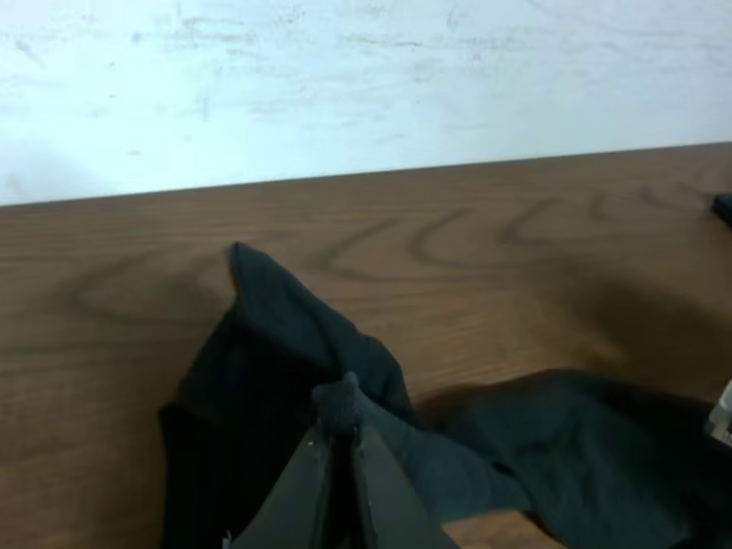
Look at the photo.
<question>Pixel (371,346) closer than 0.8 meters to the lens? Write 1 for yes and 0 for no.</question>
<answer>1</answer>
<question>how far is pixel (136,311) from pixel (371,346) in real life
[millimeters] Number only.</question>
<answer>175</answer>
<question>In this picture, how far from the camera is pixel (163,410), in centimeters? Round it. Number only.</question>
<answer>32</answer>
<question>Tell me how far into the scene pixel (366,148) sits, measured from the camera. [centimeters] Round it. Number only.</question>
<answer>49</answer>
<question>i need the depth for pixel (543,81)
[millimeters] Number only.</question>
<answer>511</answer>
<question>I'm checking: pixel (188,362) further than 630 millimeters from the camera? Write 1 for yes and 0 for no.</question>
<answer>0</answer>
